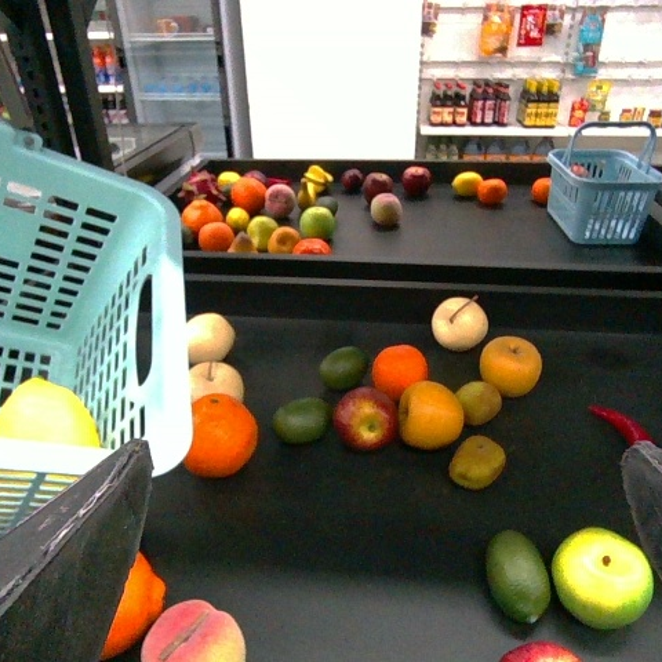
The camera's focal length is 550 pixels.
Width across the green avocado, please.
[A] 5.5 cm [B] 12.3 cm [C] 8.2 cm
A
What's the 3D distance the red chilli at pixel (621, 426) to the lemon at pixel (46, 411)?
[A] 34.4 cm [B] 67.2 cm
B
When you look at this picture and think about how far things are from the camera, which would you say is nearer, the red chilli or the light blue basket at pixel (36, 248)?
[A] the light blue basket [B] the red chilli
A
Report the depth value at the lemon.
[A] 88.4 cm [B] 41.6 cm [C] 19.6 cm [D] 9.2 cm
B
